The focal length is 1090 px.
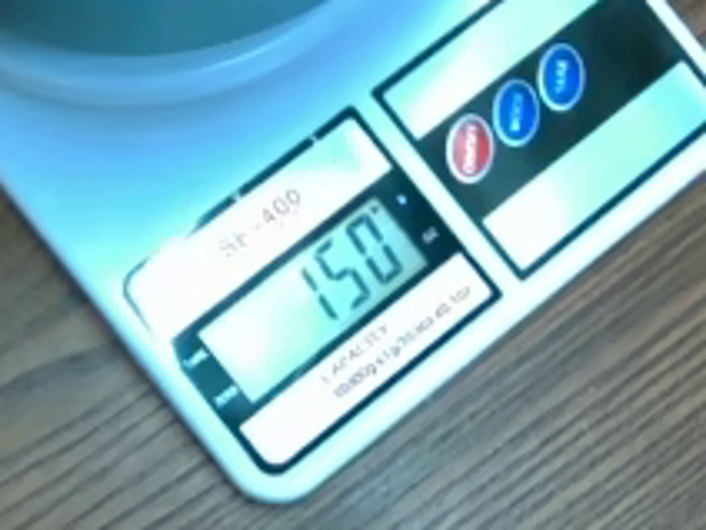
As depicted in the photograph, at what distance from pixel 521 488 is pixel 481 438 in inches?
0.58

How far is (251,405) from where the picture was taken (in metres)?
0.237

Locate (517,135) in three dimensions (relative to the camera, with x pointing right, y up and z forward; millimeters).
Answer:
(38, 30, 259)

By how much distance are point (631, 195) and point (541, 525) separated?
0.080m

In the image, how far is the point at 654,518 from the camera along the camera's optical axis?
0.254m

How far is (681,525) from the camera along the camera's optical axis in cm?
25.4

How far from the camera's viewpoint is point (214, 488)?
247 millimetres

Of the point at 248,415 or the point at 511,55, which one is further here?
the point at 511,55

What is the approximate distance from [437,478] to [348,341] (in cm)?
4.0

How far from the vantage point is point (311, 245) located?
9.70 inches

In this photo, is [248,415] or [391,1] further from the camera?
[391,1]

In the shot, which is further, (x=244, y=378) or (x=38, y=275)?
(x=38, y=275)

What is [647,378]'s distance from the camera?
0.865ft

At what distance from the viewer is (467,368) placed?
260 millimetres

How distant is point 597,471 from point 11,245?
151 millimetres

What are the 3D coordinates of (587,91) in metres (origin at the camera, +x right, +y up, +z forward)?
(0.055, 0.040, 0.263)

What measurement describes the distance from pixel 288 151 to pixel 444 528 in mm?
94

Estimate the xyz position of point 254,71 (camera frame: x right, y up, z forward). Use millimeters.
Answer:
(-22, 42, 242)

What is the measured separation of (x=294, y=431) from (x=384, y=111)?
0.251 ft

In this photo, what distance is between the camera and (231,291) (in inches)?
9.53

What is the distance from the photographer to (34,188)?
9.58 inches
